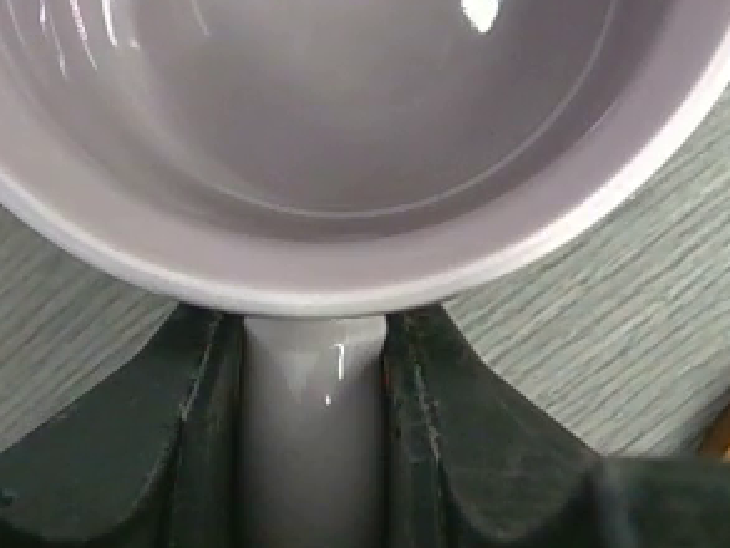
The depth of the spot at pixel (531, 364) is 202 mm.
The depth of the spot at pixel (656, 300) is 198 mm.
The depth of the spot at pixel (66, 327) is 208 mm.
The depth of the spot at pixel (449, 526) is 76 mm.
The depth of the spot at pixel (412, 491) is 97 mm.
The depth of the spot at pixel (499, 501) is 75 mm.
